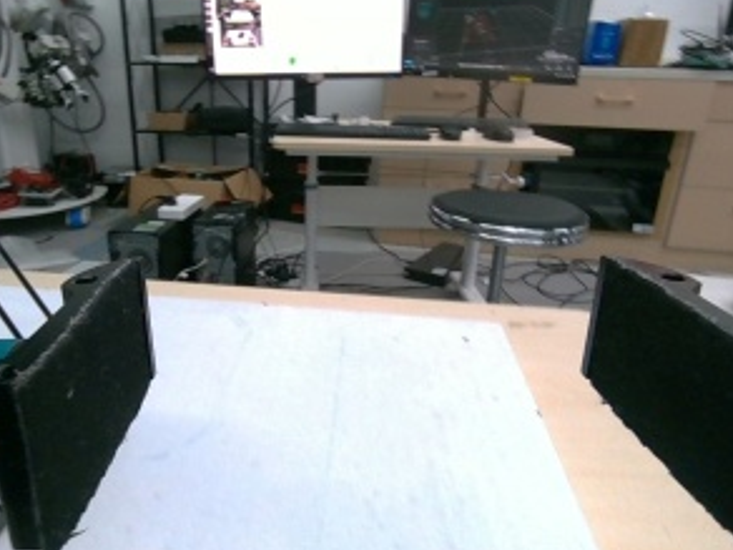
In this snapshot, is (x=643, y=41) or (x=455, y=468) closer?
(x=455, y=468)

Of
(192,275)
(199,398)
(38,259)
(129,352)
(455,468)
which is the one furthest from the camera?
(38,259)

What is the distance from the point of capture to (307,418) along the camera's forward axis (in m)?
0.324

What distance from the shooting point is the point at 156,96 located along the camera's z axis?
3.224 m

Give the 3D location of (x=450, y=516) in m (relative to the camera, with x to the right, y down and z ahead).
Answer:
(0.039, 0.113, 0.262)

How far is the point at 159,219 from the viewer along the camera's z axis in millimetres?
1674

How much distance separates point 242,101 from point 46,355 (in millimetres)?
3390

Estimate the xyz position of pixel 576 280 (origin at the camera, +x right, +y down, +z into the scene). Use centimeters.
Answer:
(88.2, 2.0, 241.4)

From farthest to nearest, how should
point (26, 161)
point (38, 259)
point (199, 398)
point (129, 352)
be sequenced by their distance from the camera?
point (26, 161), point (38, 259), point (199, 398), point (129, 352)

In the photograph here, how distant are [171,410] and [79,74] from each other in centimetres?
310.1

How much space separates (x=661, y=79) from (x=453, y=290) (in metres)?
1.208

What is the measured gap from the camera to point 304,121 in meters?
1.654

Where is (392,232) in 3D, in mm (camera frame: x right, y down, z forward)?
(125, -214, 2749)

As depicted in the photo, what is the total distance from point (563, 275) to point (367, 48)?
4.423 ft

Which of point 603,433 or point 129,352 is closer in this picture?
point 129,352

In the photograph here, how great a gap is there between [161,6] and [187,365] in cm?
330.5

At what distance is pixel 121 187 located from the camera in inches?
122.78

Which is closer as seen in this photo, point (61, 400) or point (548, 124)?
point (61, 400)

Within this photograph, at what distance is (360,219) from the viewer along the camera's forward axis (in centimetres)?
198.7

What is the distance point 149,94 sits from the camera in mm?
3217

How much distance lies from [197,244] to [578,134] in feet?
5.753

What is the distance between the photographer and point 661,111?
2.355m

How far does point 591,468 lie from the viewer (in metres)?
0.319
